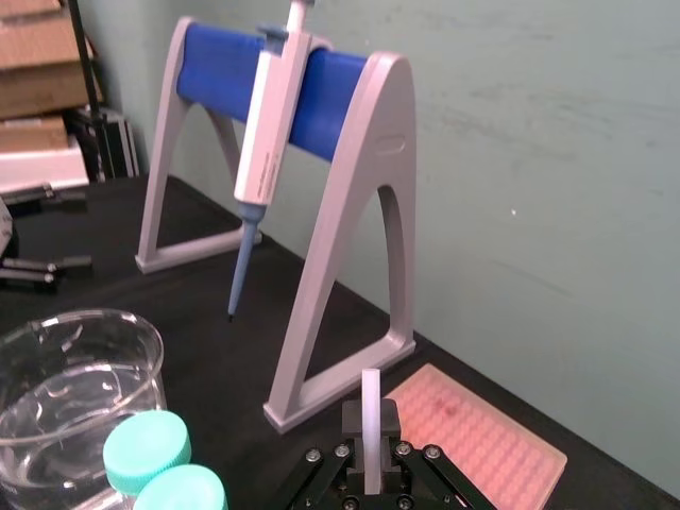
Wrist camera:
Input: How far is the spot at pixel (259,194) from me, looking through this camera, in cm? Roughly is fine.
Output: 31 centimetres
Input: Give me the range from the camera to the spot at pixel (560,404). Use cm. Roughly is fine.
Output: 66 centimetres
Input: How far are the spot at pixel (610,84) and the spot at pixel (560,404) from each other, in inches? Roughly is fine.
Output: 19 inches
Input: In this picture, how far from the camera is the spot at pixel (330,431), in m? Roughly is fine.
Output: 0.34 metres
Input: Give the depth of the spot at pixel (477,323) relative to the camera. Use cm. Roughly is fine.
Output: 73 centimetres
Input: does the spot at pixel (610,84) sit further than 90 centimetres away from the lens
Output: no
